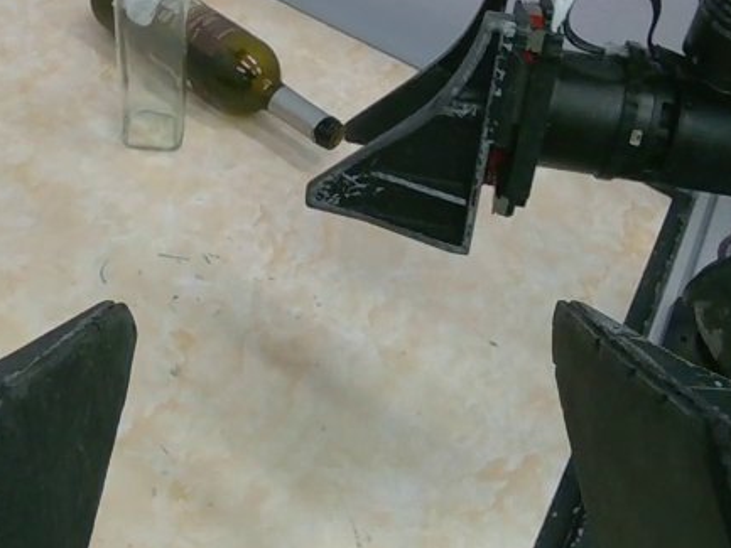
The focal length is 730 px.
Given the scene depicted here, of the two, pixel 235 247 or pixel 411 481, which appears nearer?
pixel 411 481

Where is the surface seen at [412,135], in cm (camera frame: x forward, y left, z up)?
(31.1, -2.0, 5.9)

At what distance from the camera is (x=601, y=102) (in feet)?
1.056

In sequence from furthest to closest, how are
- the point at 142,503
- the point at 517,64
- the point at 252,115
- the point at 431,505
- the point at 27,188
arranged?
the point at 252,115, the point at 27,188, the point at 431,505, the point at 142,503, the point at 517,64

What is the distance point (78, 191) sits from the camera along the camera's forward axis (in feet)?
1.948

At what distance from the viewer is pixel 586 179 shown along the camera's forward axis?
73.9 cm

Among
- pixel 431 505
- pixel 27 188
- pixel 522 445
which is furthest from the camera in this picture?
pixel 27 188

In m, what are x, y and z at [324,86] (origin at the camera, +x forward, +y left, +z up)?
(0.749, 0.043, 0.195)

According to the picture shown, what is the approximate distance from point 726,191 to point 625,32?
1.513 ft

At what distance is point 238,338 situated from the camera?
0.540 m

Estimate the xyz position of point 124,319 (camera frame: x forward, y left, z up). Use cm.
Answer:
(14.3, 4.8, -0.9)

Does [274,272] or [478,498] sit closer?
[478,498]

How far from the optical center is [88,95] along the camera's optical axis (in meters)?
0.666

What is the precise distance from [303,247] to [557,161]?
304 mm

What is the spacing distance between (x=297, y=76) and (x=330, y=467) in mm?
423

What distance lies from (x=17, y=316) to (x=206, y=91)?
0.274 m

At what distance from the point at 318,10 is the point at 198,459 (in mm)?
622

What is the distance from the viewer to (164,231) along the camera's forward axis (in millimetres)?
586

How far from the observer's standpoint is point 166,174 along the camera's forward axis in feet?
2.051

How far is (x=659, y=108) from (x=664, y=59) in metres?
0.023

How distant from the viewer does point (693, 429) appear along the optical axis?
0.093 metres

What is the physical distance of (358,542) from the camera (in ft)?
1.537

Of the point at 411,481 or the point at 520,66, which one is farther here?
the point at 411,481
